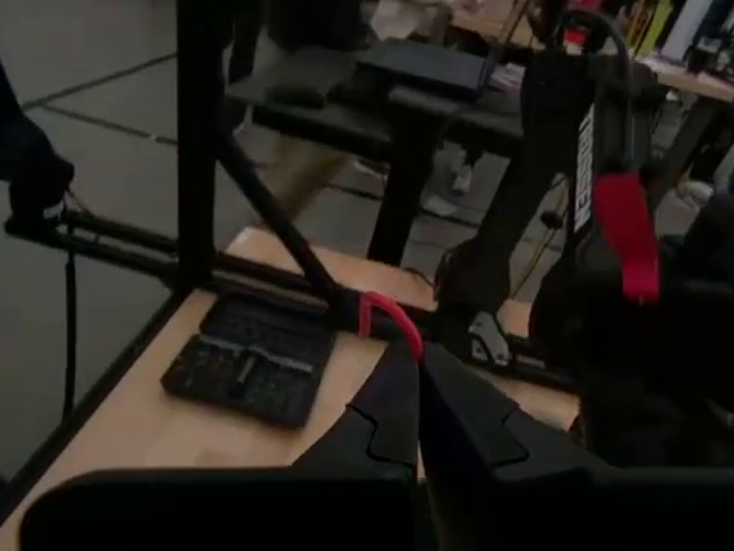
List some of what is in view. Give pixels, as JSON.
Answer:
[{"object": "cord", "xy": [405, 322]}]

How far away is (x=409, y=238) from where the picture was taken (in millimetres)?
1059

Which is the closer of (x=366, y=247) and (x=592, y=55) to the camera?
(x=592, y=55)

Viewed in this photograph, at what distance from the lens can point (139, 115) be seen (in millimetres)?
3088

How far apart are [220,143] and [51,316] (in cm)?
144.5

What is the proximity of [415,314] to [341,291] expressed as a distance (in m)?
0.120

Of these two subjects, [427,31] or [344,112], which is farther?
[427,31]

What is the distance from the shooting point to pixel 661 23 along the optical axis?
2499mm

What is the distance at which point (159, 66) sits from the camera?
12.777 ft

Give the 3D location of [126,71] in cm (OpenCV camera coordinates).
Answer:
(-173.0, -146.6, 356.5)

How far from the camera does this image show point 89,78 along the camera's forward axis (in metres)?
3.282

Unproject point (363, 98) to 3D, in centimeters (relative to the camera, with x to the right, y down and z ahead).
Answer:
(-0.8, -37.0, 104.3)

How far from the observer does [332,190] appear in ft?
9.369

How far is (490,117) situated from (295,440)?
69.4 cm

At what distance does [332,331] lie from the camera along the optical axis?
666 millimetres

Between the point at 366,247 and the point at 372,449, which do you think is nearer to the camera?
the point at 372,449

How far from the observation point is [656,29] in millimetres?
2511

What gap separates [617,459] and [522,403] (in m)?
0.482
